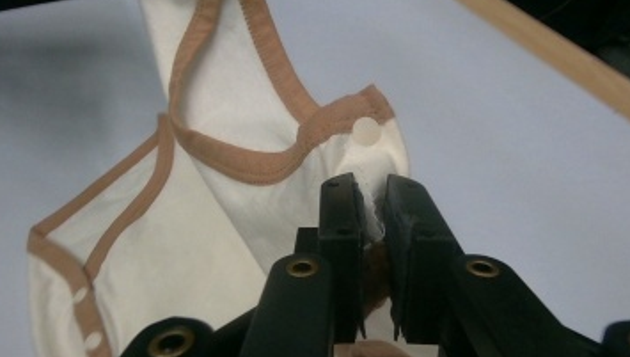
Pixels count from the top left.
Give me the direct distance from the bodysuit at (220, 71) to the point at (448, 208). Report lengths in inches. About 7.1 in.
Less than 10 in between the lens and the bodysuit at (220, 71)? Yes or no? Yes
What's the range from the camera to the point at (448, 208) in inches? That's 10.6 in.
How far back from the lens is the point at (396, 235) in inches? Depth: 3.2 in.
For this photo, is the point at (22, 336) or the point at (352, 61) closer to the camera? Going with the point at (22, 336).
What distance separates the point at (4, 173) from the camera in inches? About 11.3 in from the camera.
